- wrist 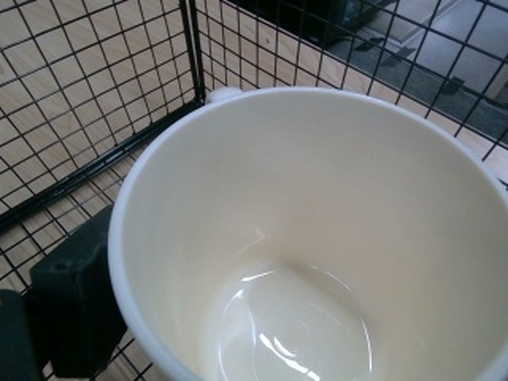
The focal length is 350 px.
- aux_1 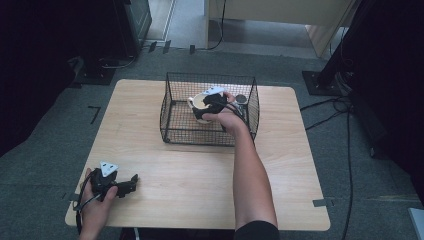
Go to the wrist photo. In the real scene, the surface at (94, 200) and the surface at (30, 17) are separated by 21.8 centimeters, point to point.
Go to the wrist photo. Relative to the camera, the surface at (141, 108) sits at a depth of 24.3 centimeters.
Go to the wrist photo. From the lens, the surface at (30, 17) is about 30.7 centimeters away.
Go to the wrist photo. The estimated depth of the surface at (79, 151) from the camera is 21.8 centimeters.
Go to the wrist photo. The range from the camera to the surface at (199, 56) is 21.5 centimeters.
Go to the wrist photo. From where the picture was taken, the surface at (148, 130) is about 21.9 centimeters away.
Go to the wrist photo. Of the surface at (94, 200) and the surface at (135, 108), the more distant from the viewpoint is the surface at (135, 108).
